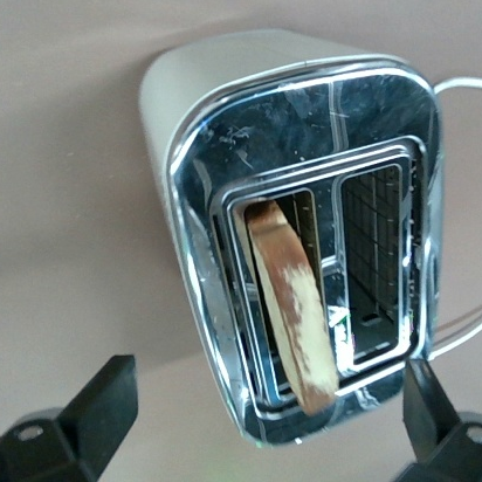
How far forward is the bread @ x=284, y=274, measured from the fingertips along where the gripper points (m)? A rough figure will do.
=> 0.04 m in the pointing direction.
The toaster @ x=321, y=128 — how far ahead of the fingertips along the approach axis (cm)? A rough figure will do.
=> The toaster @ x=321, y=128: 6 cm.
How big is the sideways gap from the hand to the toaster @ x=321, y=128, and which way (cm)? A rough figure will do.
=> Probably 2 cm to the right.
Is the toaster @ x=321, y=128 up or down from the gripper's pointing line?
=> You'd move up.
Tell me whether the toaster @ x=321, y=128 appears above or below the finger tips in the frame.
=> In the frame, the toaster @ x=321, y=128 is above the finger tips.
